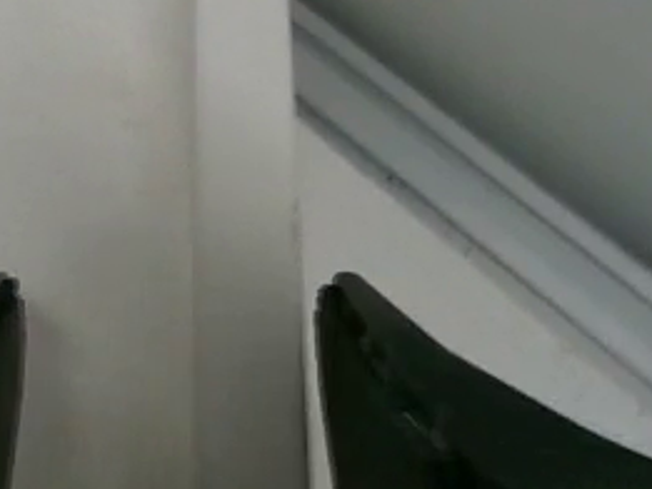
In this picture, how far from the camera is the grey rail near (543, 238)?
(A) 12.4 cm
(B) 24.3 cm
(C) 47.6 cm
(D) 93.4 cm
C
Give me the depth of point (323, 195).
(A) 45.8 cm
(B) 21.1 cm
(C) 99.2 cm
A
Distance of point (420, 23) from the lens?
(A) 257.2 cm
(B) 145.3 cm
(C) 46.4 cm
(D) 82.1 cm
C
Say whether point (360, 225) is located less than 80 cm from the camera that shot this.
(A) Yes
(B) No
A
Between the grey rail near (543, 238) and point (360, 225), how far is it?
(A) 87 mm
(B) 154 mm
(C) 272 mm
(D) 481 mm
A
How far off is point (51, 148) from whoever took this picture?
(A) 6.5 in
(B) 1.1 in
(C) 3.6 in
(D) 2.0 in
A
